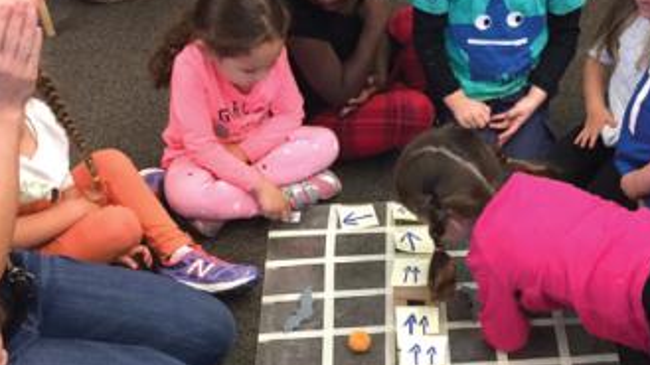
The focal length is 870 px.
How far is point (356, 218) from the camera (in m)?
1.749
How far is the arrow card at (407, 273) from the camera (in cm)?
158.9
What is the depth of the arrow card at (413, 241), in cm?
165.8
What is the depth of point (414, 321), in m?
1.472
